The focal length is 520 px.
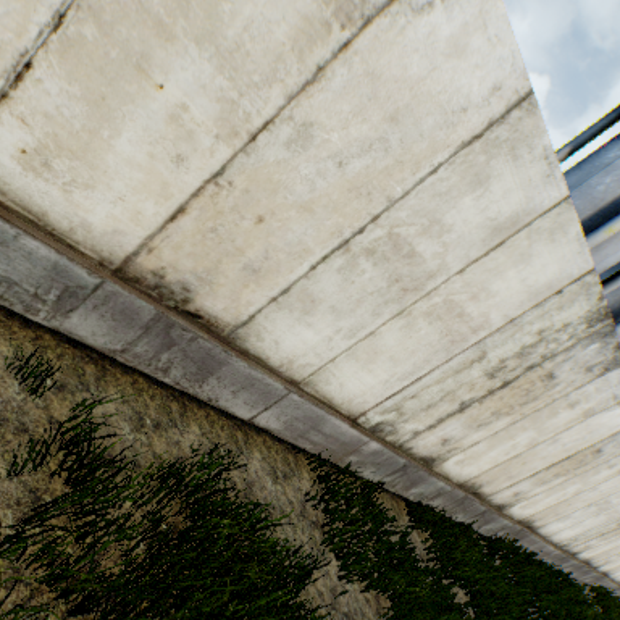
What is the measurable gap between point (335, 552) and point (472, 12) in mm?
5054

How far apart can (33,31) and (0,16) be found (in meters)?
0.15

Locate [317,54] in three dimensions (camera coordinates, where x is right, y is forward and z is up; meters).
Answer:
(0.01, 3.23, 1.47)

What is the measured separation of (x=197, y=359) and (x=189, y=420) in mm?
742

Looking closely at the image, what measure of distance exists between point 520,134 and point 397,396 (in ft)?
10.3

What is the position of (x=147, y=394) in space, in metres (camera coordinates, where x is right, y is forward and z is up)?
(-1.53, 4.61, -0.80)

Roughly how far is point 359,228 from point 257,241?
0.83 meters

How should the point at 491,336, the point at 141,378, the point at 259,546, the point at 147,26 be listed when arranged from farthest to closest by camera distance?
the point at 491,336
the point at 141,378
the point at 259,546
the point at 147,26

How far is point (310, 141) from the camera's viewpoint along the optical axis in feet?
11.8

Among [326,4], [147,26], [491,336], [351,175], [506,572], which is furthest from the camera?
[506,572]

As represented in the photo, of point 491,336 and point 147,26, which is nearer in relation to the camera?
point 147,26

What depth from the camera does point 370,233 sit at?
4331 mm

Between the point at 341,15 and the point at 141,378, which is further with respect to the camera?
the point at 141,378

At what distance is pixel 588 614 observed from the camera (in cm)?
1560

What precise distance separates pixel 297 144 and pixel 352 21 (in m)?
0.73

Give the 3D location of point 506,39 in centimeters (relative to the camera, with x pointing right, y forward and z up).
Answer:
(117, 362, 164)

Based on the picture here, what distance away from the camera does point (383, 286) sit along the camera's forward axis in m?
4.82

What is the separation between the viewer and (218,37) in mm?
2966

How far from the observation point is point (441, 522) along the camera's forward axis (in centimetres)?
886

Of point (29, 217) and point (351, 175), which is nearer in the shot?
point (29, 217)

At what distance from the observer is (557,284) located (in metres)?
5.68

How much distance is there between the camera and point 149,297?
399 cm

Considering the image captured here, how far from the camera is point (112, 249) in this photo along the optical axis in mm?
3585
